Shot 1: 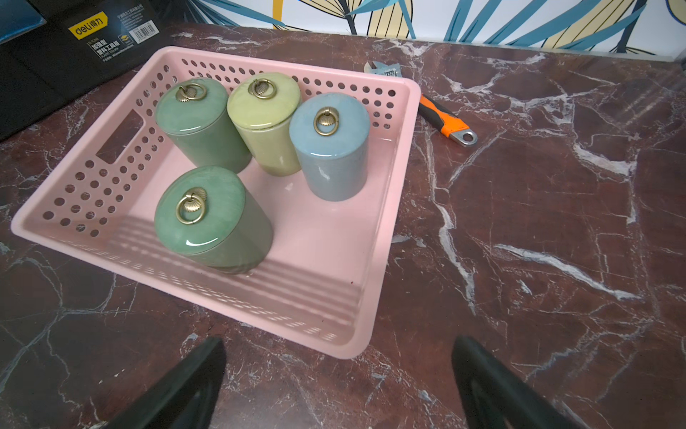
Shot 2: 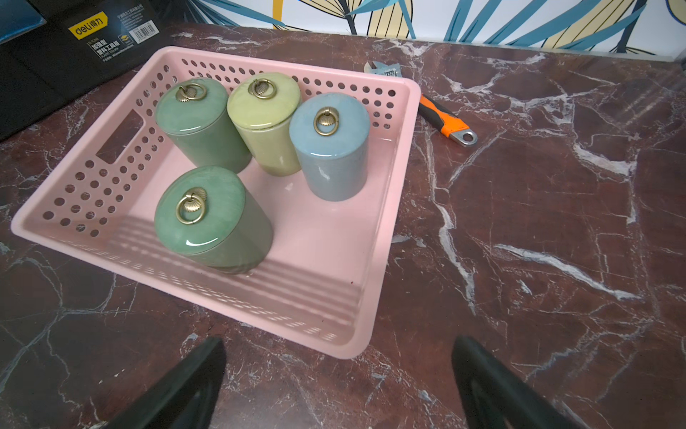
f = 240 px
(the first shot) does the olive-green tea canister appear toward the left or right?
left
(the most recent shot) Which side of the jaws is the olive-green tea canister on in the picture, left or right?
left
